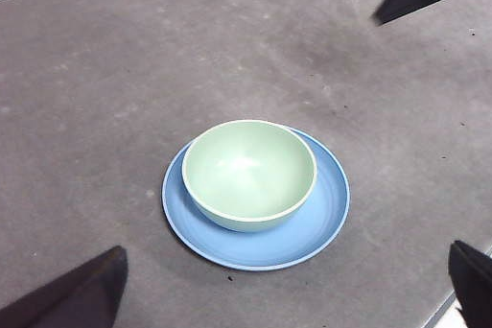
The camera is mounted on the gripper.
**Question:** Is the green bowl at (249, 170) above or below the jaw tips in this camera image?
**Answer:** above

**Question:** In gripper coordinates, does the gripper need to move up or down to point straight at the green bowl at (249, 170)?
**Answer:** down

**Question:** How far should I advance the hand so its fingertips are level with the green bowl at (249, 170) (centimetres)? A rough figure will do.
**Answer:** 37

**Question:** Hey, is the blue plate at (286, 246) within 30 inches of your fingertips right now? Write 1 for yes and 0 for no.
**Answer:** 1

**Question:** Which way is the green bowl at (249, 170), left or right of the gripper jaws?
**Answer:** left

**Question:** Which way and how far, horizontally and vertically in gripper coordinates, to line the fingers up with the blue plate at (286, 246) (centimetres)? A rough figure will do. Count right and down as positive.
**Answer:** -1, 18

